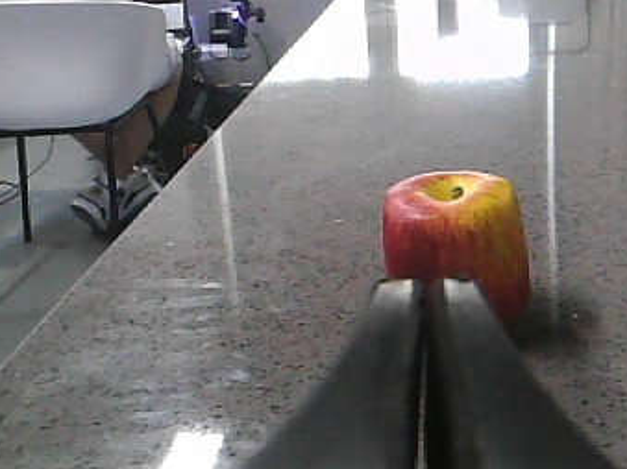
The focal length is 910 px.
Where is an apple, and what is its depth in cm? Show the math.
Pixel: (452, 220)
Endpoints: (383, 246), (526, 246)
Apparent size = 526 - 383 = 143 px
True size: about 6.1 cm
Distance from the camera = focal length * true size / apparent size = 910 * 6.1 / 143 = 38.8 cm
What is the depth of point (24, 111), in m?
2.30
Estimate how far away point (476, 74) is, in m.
0.91
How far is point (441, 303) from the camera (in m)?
0.11
